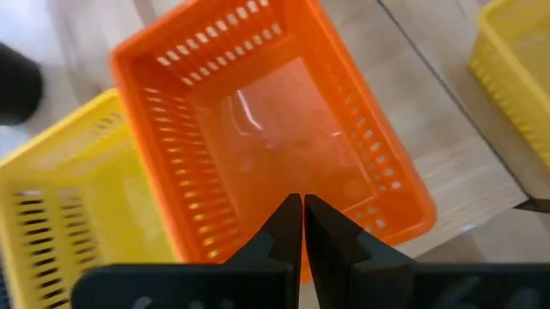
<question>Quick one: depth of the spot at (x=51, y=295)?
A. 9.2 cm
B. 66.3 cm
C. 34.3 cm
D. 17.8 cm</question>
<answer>D. 17.8 cm</answer>
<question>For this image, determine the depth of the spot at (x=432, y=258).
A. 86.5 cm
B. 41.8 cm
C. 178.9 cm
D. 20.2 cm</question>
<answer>D. 20.2 cm</answer>
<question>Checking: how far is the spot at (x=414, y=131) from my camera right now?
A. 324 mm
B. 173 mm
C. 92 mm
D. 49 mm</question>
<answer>B. 173 mm</answer>
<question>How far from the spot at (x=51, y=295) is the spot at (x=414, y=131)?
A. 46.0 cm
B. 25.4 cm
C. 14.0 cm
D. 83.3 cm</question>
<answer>B. 25.4 cm</answer>
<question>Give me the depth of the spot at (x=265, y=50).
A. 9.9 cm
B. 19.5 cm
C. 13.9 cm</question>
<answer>B. 19.5 cm</answer>
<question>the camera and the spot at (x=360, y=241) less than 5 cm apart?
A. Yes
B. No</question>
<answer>B. No</answer>
